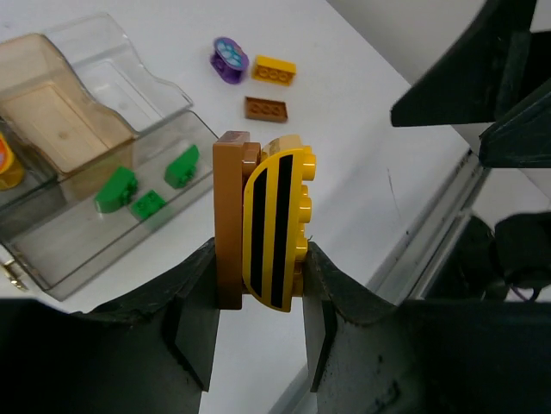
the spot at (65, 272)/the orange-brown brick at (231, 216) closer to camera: The orange-brown brick at (231, 216)
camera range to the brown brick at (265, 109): 49.6 cm
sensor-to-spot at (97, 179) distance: 35.6 cm
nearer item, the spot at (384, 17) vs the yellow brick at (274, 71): The yellow brick at (274, 71)
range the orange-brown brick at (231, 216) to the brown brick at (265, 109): 40.7 cm
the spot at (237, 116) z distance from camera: 48.5 cm
